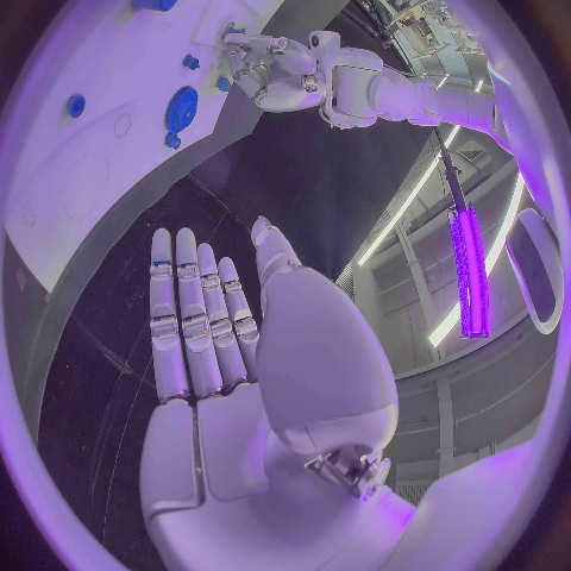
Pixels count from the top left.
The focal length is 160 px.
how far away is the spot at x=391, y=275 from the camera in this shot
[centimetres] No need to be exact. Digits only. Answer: 234
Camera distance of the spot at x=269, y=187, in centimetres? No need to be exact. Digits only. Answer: 97
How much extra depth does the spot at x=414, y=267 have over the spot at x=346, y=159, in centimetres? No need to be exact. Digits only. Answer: 95
